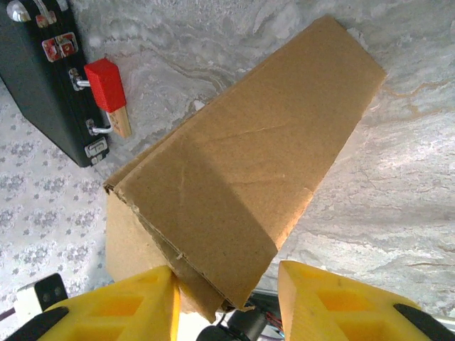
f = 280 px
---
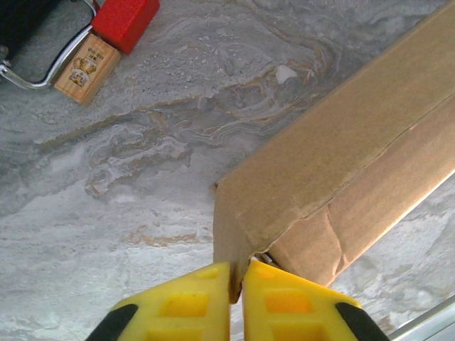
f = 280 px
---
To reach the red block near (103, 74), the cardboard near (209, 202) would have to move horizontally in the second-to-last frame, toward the left.
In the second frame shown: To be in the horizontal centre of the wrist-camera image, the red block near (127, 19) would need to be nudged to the right.
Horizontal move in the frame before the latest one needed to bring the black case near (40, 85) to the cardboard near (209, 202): right.
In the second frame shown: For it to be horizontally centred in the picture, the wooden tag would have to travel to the right.
